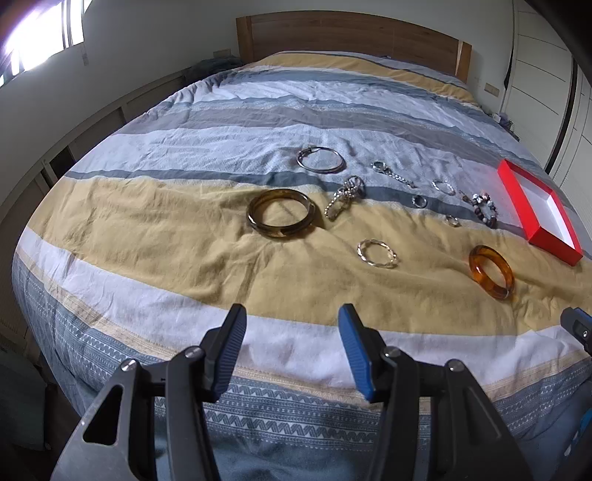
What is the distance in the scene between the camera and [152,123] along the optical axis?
51.3 cm

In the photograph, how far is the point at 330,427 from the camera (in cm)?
10.8

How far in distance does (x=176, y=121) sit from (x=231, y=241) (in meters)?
0.489

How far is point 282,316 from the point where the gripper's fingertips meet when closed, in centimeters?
5.5

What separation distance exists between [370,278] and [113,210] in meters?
0.370

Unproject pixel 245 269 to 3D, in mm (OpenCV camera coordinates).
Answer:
(-44, 20, 210)

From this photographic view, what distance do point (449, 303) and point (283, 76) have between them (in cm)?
114.5

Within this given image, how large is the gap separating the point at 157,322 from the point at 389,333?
0.201m

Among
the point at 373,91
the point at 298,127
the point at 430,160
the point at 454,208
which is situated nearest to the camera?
the point at 454,208

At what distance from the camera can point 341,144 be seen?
0.349 metres

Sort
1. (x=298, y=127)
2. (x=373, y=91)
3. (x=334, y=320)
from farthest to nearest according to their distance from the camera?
(x=373, y=91) > (x=298, y=127) > (x=334, y=320)

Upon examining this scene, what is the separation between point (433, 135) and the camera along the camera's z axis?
1.372 ft

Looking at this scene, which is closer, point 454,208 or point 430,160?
point 454,208

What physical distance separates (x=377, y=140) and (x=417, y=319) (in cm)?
33.4

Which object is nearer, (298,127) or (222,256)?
(222,256)

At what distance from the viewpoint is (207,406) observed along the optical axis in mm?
115

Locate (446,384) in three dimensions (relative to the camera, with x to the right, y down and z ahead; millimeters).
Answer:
(53, 47, 55)

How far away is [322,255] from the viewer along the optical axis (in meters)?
0.212

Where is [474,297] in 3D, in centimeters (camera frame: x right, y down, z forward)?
(18.4, 4.9, 17.2)

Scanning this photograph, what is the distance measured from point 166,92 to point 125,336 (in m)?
1.873

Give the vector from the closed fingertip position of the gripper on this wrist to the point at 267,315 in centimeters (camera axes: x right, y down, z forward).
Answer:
(-2.1, 2.0, 5.2)

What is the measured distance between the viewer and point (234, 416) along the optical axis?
0.112m

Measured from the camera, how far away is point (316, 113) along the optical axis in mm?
467

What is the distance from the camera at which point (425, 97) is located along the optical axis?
2.376 feet

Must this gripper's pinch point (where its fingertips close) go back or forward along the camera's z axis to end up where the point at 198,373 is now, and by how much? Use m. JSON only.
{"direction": "back", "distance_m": 0.064}

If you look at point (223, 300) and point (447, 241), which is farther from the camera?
point (447, 241)

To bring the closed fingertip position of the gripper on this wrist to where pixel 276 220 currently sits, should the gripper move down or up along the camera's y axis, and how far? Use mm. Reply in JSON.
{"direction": "up", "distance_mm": 66}
